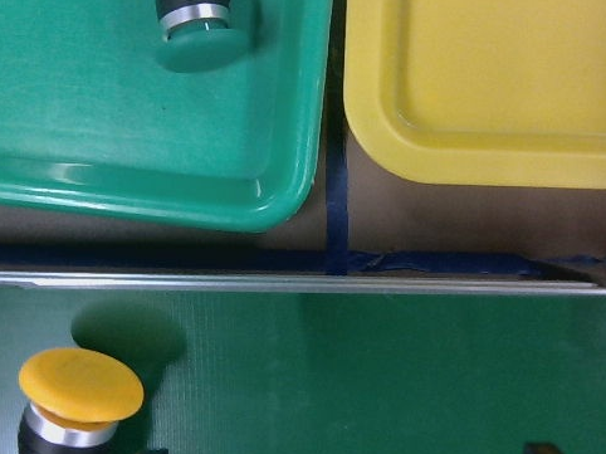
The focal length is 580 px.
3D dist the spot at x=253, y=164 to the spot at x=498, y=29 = 12.1cm
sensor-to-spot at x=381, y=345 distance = 20.2cm
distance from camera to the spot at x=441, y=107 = 26.0cm
